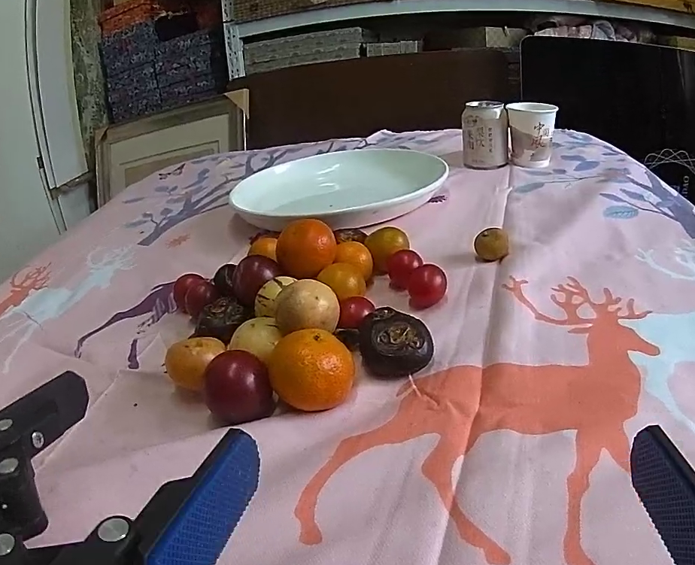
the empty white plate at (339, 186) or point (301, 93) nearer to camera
the empty white plate at (339, 186)

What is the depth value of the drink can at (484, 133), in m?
about 0.581 m

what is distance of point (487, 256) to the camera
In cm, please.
about 36.8 cm

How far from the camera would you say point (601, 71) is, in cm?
about 106.9 cm

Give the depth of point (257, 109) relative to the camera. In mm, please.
about 1421 mm

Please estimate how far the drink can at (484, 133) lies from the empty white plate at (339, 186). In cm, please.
about 20.5 cm

